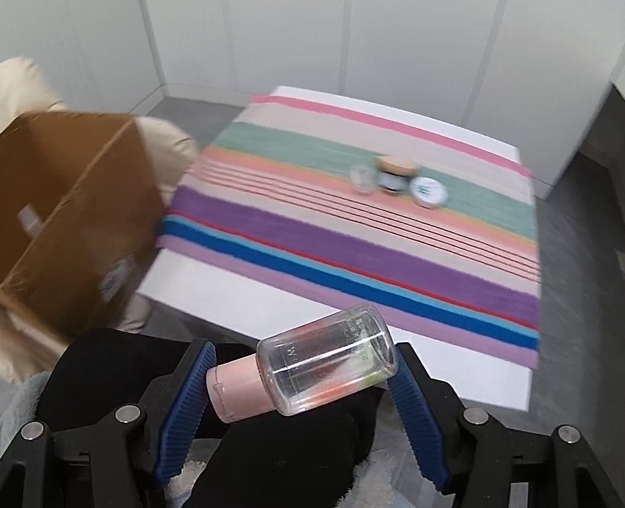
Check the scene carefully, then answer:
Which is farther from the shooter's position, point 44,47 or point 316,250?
point 44,47

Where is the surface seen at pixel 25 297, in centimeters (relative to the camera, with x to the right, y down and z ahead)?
(-28.7, 4.3, 25.5)

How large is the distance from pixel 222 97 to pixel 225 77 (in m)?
0.110

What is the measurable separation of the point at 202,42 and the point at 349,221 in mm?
1164

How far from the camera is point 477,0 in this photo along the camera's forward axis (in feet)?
2.324

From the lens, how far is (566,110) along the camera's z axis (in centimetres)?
83.9

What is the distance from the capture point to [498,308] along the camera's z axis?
421 millimetres

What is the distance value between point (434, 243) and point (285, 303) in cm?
23.0

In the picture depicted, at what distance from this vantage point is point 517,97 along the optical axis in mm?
901

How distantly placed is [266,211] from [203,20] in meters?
1.082

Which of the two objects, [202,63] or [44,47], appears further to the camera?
[202,63]

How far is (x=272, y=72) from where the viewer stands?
3.938 ft

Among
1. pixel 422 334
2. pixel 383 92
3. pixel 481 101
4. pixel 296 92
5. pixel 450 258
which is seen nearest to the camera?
pixel 422 334

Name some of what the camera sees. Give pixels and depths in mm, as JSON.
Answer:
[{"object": "pink cap", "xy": [240, 389], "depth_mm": 103}, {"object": "striped table", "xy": [352, 241], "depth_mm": 473}]

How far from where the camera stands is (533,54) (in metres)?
0.760

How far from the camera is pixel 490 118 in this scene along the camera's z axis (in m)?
1.010

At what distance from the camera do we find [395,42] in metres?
0.935

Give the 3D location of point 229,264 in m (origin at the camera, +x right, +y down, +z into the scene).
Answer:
(-0.110, 0.014, 0.447)
